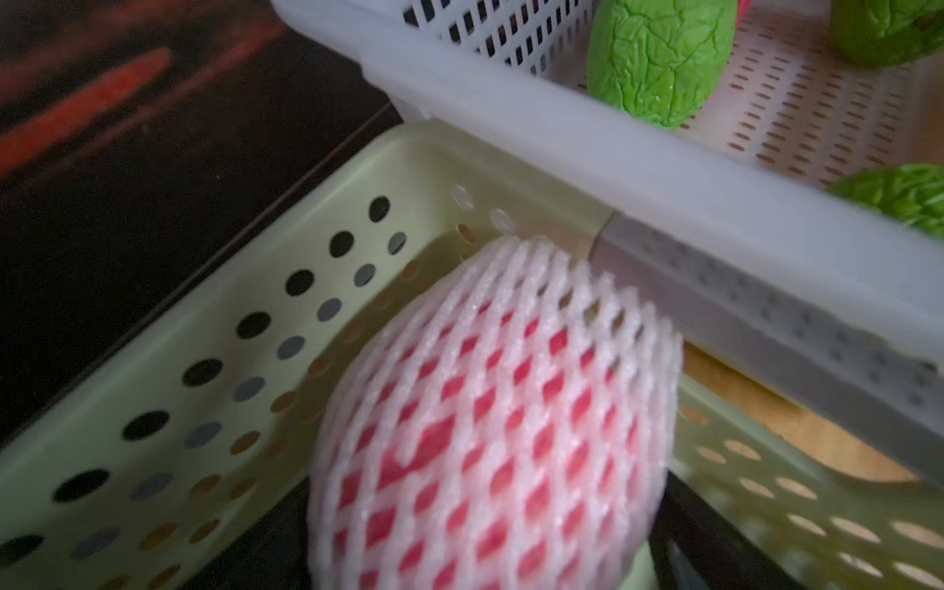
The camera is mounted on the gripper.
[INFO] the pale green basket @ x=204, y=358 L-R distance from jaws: 0.07 m left
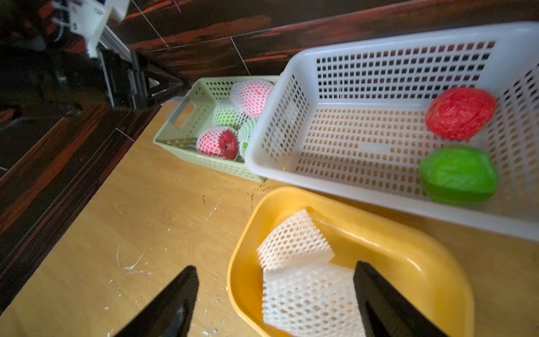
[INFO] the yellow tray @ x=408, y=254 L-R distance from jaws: 0.17 m right
